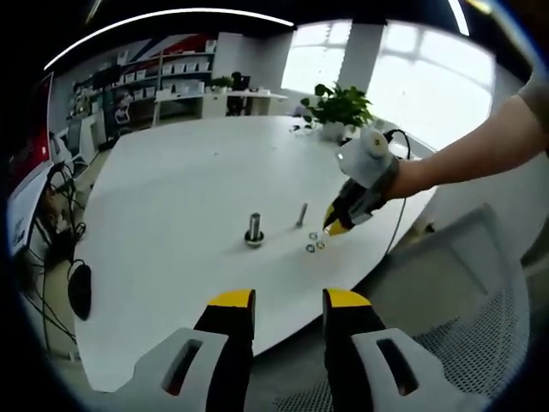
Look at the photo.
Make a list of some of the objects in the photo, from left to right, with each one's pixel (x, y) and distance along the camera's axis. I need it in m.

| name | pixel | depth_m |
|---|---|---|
| white desk | [177, 217] | 0.347 |
| white desk | [213, 106] | 2.449 |
| green potted plant | [220, 84] | 2.573 |
| large metal bolt | [254, 238] | 0.324 |
| green potted plant | [335, 109] | 0.858 |

